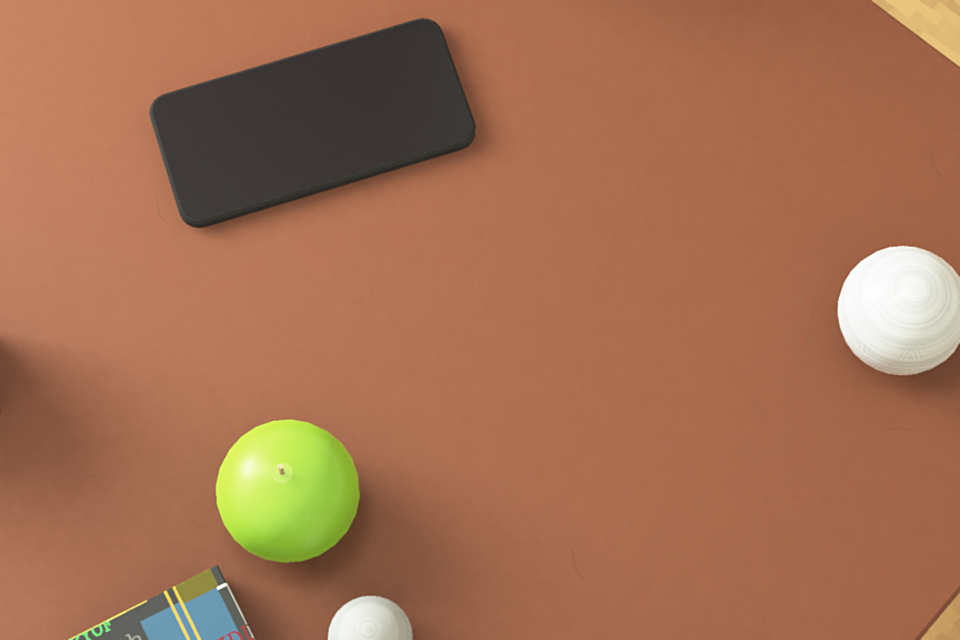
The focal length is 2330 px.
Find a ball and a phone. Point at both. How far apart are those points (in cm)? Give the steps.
Ball: pixel (901, 310), depth: about 110.9 cm
Phone: pixel (311, 122), depth: about 120.3 cm
Gap in the image plane: about 30.4 cm
Depth gap = 120.3 - 110.9 = 9.4 cm
Straight-line distance = sqrt(gap in the image plane^2 + depth gap^2) = sqrt(30.4^2 + 9.4^2) = 31.8 cm
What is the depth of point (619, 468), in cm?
114.6
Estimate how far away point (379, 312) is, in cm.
117.6
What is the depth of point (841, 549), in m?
1.131
